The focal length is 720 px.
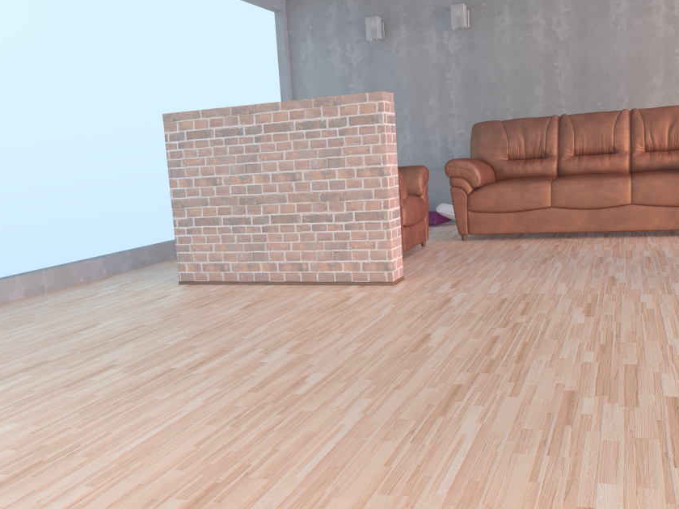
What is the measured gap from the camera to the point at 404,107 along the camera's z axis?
754cm

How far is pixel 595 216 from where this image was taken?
17.6ft

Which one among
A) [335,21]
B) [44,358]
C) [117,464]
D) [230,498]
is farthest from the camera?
[335,21]

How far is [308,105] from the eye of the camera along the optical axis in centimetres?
402

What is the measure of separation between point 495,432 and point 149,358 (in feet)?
4.84

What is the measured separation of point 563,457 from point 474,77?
6082 mm

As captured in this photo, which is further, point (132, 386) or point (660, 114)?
point (660, 114)

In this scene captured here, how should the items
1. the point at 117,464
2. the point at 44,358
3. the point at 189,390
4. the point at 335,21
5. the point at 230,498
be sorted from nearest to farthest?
the point at 230,498, the point at 117,464, the point at 189,390, the point at 44,358, the point at 335,21

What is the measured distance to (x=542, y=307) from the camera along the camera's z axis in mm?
3204

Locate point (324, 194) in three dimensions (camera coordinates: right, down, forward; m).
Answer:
(-0.08, -0.34, 4.06)

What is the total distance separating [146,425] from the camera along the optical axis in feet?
6.66

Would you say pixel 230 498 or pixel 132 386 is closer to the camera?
pixel 230 498

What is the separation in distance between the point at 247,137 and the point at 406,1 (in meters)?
3.91

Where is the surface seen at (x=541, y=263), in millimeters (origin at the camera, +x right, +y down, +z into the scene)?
(1237, 57, 4395)

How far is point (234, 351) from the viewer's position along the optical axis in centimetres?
278

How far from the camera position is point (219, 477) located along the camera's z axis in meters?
1.66

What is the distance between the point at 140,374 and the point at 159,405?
39 centimetres

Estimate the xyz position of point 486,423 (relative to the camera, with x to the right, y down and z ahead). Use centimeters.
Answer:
(39, 45, 188)

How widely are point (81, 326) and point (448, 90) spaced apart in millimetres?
5001

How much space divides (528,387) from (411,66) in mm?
5802

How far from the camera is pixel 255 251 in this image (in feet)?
14.0

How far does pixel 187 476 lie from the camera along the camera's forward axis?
5.49ft
